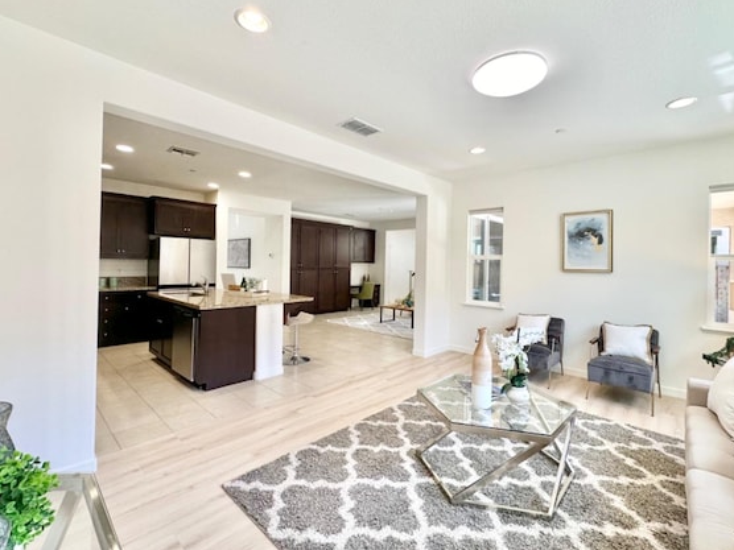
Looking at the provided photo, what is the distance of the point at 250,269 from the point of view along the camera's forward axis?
7880 mm

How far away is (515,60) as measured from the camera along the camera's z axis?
206 cm

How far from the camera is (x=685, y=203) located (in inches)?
137

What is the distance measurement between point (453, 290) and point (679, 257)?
110 inches

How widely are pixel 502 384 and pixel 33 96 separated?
363 centimetres

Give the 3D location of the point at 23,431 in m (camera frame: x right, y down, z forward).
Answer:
(-1.98, 0.90, 2.12)

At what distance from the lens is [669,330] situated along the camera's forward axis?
11.9 ft

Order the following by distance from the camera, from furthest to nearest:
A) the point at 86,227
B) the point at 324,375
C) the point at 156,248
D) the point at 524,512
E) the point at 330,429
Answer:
the point at 156,248, the point at 324,375, the point at 330,429, the point at 86,227, the point at 524,512

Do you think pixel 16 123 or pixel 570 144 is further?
pixel 570 144

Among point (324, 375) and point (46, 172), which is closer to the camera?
point (46, 172)

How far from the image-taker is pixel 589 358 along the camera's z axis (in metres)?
4.15

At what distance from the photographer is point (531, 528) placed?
71.8 inches

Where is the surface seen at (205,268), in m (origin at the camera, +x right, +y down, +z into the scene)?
(-2.99, -0.14, 6.54)

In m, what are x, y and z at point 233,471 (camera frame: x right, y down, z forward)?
(-0.87, 1.28, 2.36)

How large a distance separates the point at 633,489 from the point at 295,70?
3.46 meters

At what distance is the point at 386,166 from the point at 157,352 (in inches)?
151

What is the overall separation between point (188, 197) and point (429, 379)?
546 cm

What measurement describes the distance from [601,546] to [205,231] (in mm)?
6494

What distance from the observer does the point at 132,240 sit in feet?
19.1

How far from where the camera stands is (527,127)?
3.16m

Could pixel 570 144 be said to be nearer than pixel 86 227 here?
No

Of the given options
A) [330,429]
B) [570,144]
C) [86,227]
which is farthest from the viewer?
[570,144]

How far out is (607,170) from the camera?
13.0ft
